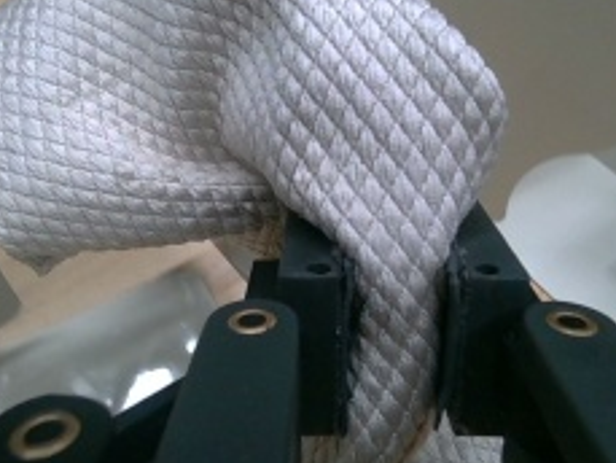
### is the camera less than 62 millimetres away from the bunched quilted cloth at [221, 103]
no

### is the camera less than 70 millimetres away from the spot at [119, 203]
no

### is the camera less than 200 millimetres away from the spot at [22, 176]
yes

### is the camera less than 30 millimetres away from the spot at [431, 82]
no

